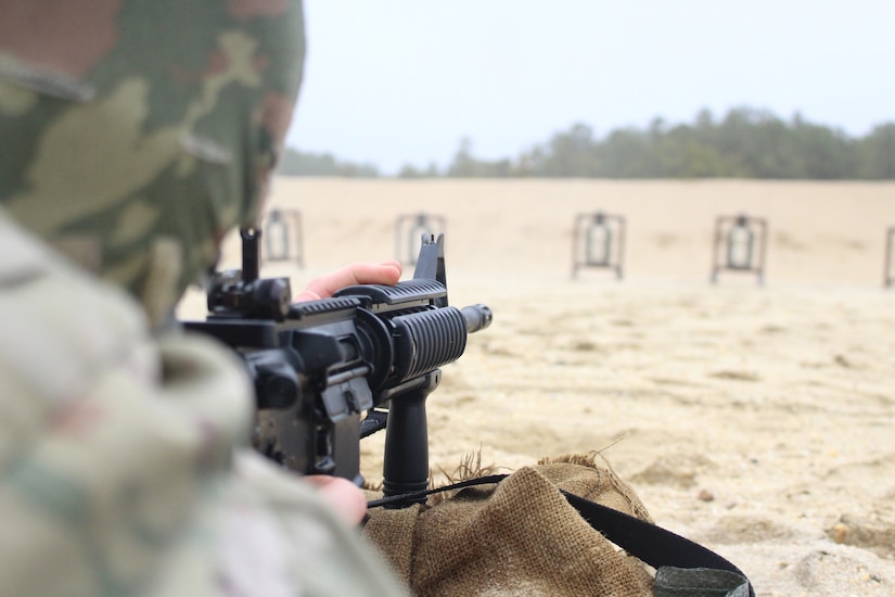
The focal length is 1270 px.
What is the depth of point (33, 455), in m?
0.835
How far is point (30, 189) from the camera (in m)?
0.949
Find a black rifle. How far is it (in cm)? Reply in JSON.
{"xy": [343, 364], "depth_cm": 134.1}
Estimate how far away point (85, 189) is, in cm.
96.2
